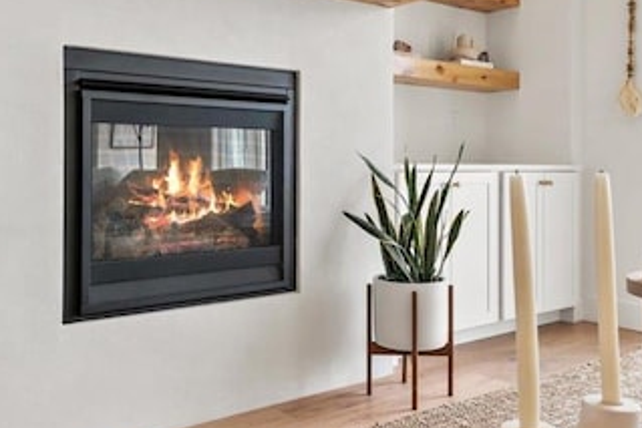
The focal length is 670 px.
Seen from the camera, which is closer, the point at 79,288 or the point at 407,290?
the point at 79,288

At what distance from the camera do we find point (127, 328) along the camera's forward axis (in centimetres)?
208

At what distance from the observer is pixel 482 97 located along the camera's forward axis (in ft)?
13.5

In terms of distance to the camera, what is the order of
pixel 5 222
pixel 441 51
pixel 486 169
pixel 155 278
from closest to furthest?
pixel 5 222
pixel 155 278
pixel 486 169
pixel 441 51

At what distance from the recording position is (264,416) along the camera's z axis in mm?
2330

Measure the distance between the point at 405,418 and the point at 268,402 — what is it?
483 mm

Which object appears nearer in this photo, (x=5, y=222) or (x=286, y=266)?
(x=5, y=222)

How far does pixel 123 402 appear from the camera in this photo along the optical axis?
6.84 feet

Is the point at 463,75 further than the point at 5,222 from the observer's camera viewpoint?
Yes

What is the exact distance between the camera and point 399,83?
3616 millimetres

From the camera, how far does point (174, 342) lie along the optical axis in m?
2.19

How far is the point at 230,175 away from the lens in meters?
2.37

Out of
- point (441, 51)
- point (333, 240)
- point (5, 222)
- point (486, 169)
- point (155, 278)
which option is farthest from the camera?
point (441, 51)

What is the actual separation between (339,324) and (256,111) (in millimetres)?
881

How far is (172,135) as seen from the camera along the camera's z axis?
7.28 ft

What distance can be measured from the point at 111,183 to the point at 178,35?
528 millimetres

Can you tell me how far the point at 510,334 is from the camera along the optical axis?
3.50m

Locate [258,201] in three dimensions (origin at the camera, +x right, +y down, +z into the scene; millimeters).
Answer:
(-230, -47, 2446)

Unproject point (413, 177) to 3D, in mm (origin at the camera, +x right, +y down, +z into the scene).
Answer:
(347, -141, 2541)

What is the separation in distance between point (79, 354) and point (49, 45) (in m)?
0.91

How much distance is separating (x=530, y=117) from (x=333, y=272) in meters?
1.95

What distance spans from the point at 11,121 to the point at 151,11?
0.57 m

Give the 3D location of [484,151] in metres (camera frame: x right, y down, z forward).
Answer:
(1.00, -0.39, 4.16)
